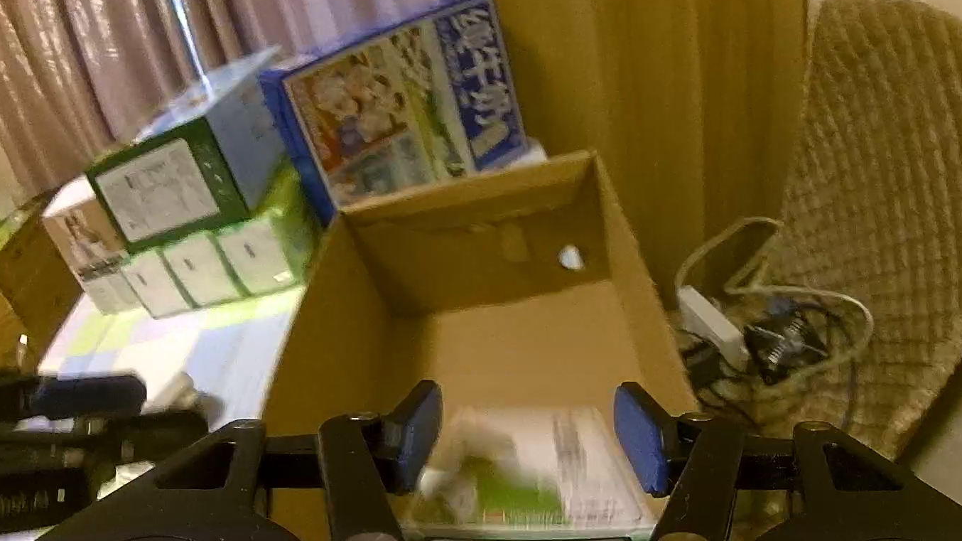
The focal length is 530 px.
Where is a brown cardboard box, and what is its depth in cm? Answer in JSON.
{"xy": [447, 284], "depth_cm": 46.4}
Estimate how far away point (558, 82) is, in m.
0.713
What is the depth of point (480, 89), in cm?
62.2
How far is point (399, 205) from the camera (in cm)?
41.2
